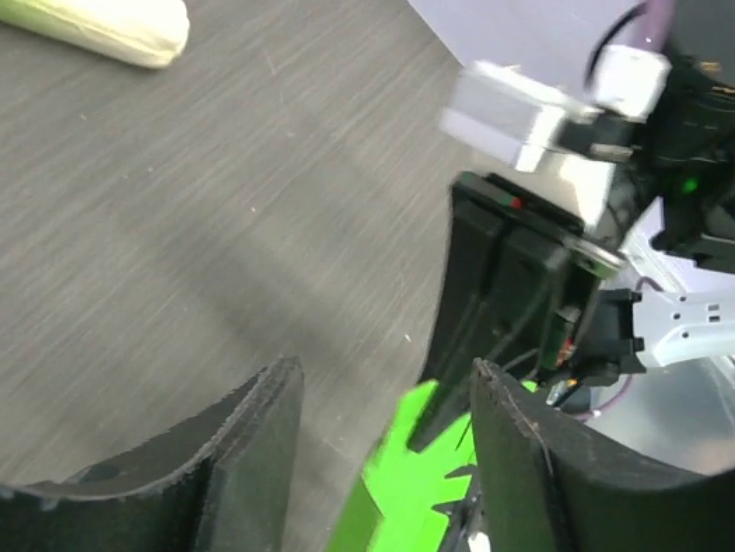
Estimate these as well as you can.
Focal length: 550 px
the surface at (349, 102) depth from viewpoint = 60.7 cm.
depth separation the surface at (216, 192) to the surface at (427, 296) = 8.4 cm.
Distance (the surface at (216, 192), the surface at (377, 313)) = 18.8 cm.
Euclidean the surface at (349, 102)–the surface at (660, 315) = 38.3 cm.
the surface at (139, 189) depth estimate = 46.6 cm.
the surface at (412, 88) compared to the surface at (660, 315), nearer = The surface at (660, 315).
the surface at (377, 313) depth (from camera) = 54.6 cm.
